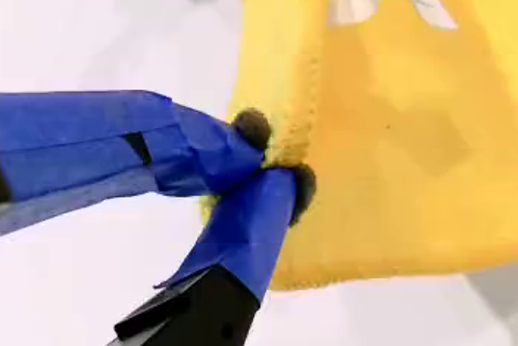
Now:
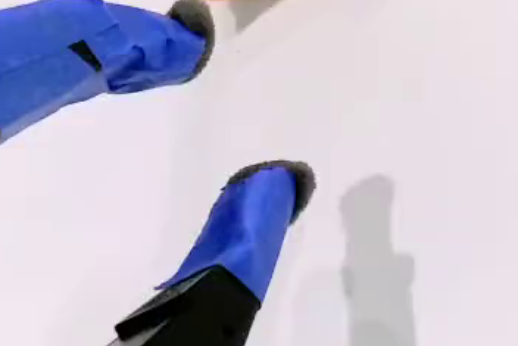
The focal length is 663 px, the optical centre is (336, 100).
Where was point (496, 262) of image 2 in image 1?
out of view
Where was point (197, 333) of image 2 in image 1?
on the gripper
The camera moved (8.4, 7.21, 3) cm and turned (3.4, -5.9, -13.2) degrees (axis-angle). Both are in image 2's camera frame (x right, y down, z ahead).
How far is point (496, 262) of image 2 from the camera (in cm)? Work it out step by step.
Match in image 1: out of view, so can't triangulate
Depth by eye ≈ 14.7 cm
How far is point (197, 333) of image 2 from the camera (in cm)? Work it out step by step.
Match in image 1: it moves with the camera, so can't triangulate
Depth by eye ≈ 9.0 cm
